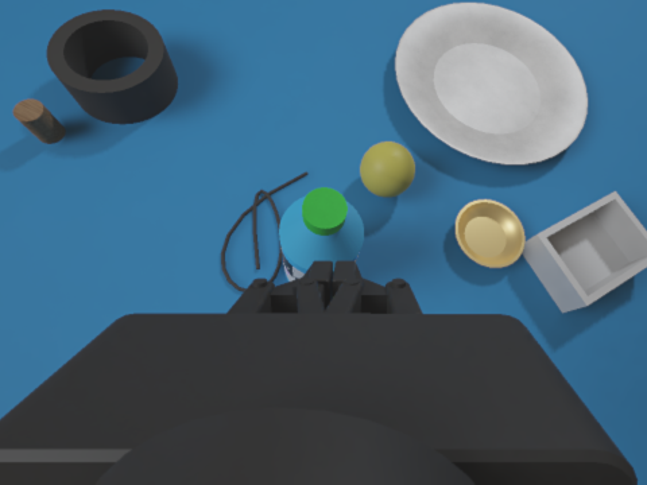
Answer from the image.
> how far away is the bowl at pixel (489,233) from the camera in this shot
I'd say 0.409 m.
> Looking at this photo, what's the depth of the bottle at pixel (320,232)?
That's 0.263 m.
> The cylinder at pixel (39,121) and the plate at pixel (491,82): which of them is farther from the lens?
Looks like the plate.
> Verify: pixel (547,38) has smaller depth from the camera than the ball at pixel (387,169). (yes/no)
No.
